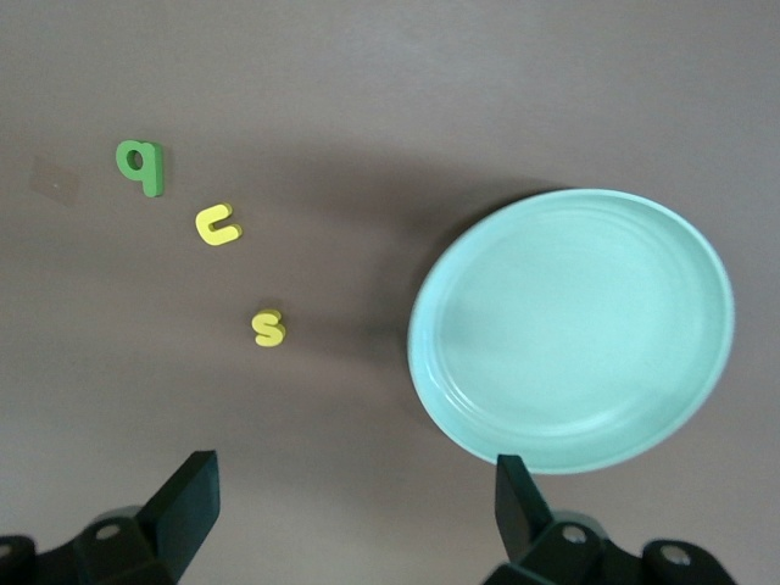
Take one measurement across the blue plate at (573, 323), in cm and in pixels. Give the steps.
Actual span ≈ 19.7 cm
Edges: (410, 330), (733, 330)
Span in the image = 733 − 410 = 323 px
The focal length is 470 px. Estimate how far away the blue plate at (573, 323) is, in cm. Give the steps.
Distance from the camera = focal length × actual span / span in the image = 470 × 19.7 / 323 = 28.7 cm
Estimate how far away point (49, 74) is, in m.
0.274
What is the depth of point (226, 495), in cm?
38.4
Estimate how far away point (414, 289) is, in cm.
31.2
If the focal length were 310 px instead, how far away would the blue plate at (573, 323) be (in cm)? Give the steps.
Distance from the camera = focal length × actual span / span in the image = 310 × 19.7 / 323 = 18.9 cm
